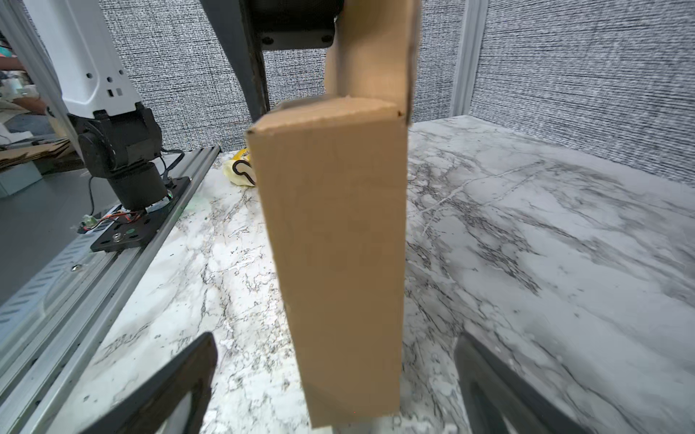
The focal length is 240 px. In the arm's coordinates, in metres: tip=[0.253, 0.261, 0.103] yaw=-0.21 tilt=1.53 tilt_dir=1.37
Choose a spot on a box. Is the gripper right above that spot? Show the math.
Box: at (338, 244)
Spot straight below the gripper: (342, 417)
Gap right in the picture ≈ 0.003 m
Gap up in the picture ≈ 0.013 m
Picture right, in the arm's axes = (cos(yaw), sin(yaw)) = (cos(-0.21), sin(-0.21)) = (0.978, -0.208)
Picture up, in the arm's axes = (-sin(yaw), cos(yaw)) = (0.208, 0.978)
Move = gap right * picture right + gap up * picture up = 0.003 * (0.978, -0.208) + 0.013 * (0.208, 0.978) = (0.006, 0.012) m
New position = tip + move = (0.253, 0.261) + (0.006, 0.012) = (0.259, 0.273) m
Length of the move = sqrt(0.006^2 + 0.012^2) = 0.013 m
Lined up (within 0.02 m)? 0.013 < 0.02, so yes
